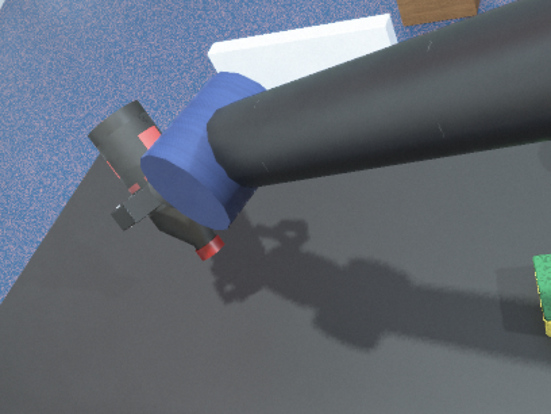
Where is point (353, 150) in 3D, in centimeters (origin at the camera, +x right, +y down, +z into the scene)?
(3.5, -2.6, 26.8)

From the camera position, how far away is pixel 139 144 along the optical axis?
0.569 metres

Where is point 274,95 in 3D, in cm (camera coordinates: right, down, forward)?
(-0.1, -5.9, 30.3)

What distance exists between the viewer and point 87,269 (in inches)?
34.01

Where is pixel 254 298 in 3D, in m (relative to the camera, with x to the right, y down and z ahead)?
(-0.026, 0.111, 0.710)

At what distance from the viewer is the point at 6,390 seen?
766 mm

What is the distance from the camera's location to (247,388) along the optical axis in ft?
2.077

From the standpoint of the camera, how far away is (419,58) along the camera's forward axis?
0.765ft

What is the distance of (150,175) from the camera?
36.8 cm

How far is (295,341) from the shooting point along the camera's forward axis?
0.650m

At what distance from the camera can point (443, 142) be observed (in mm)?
239

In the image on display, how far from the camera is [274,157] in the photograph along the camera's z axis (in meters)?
0.304
